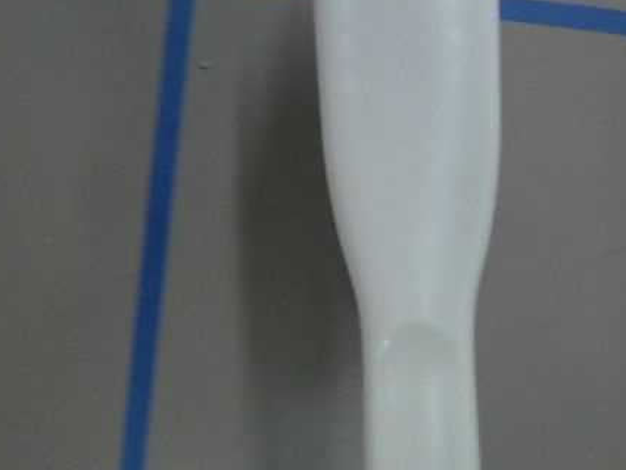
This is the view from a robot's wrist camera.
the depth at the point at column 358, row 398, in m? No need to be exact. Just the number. 0.29
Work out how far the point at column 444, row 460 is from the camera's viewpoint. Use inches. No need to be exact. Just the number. 5
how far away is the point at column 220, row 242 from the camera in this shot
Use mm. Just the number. 284
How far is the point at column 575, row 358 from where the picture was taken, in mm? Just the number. 289
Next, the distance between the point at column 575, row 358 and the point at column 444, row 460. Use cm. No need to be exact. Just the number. 19
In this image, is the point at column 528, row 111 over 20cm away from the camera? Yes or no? Yes
